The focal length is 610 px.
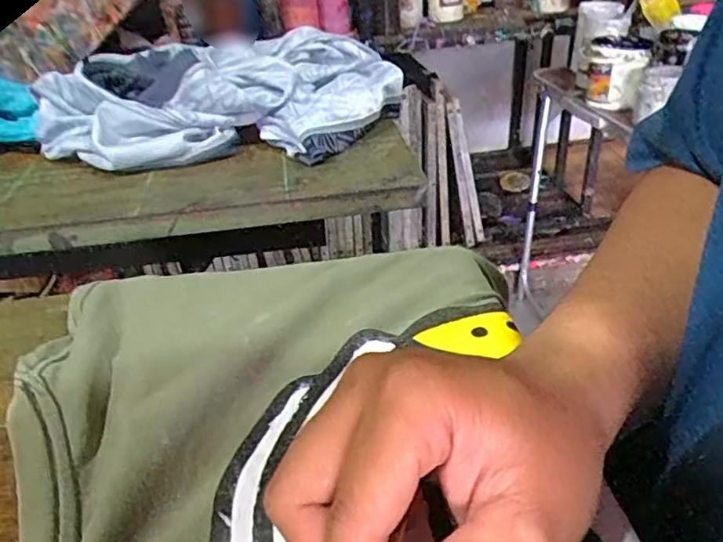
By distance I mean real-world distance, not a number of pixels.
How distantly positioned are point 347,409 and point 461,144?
179.8 cm

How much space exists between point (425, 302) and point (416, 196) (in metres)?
0.149

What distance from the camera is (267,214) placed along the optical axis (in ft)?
1.403

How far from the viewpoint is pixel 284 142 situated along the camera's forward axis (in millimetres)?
501

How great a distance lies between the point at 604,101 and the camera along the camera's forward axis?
4.405ft

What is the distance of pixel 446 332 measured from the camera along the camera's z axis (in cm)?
29.0

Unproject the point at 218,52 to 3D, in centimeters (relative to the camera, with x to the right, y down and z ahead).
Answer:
(-13.6, -20.8, 58.2)

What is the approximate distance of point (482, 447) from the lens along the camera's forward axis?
0.163 metres

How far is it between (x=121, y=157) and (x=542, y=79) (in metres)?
1.363

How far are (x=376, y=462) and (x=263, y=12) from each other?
74.61 inches

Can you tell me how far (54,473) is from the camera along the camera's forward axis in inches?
8.75

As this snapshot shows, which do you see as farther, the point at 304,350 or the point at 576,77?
the point at 576,77

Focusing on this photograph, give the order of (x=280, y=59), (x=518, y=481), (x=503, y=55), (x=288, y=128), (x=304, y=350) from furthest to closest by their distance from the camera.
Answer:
(x=503, y=55) > (x=280, y=59) > (x=288, y=128) > (x=304, y=350) > (x=518, y=481)

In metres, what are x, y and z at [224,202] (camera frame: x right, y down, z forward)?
(-0.096, -0.048, 0.430)

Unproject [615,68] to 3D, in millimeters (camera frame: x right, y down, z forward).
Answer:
(553, -441, 1330)

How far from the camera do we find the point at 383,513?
0.157 meters

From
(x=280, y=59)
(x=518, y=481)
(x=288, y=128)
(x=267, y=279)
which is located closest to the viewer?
(x=518, y=481)

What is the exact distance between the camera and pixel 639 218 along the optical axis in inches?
11.65

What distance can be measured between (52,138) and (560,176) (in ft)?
6.887

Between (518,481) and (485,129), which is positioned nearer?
(518,481)

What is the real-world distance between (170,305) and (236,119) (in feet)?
0.780

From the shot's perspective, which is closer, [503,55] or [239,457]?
[239,457]

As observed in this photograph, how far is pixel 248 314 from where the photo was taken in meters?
0.306
